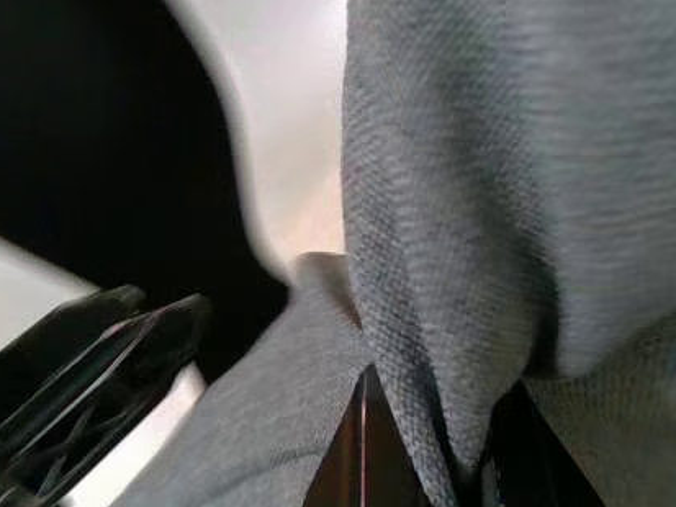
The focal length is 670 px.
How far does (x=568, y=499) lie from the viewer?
6.8 cm

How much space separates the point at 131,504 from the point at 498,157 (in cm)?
12.4

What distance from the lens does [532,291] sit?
69mm

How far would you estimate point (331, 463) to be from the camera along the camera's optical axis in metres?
0.074

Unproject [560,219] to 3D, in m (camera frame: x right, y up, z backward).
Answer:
(0.022, 0.003, -0.063)

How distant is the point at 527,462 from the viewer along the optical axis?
71 millimetres

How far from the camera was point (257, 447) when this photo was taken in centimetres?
12.3

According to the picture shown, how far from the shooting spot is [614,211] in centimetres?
6.1

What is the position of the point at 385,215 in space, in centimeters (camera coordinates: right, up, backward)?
(0.5, 0.4, -6.9)

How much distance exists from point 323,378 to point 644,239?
6.9 cm

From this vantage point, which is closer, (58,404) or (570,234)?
(570,234)

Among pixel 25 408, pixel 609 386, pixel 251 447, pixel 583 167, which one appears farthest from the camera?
pixel 25 408

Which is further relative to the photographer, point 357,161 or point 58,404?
point 58,404

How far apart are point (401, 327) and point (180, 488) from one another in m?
0.084

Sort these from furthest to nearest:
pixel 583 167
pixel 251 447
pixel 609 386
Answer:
pixel 251 447 → pixel 609 386 → pixel 583 167

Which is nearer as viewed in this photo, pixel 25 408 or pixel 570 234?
pixel 570 234

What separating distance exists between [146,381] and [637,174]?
0.165 metres

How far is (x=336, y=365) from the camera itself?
0.117 m

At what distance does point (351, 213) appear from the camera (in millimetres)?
74

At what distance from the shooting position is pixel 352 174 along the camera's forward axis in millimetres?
72

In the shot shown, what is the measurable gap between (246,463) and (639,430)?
70mm

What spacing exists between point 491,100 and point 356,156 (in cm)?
1.6

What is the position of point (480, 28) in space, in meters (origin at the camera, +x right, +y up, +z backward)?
(0.013, 0.021, -0.061)
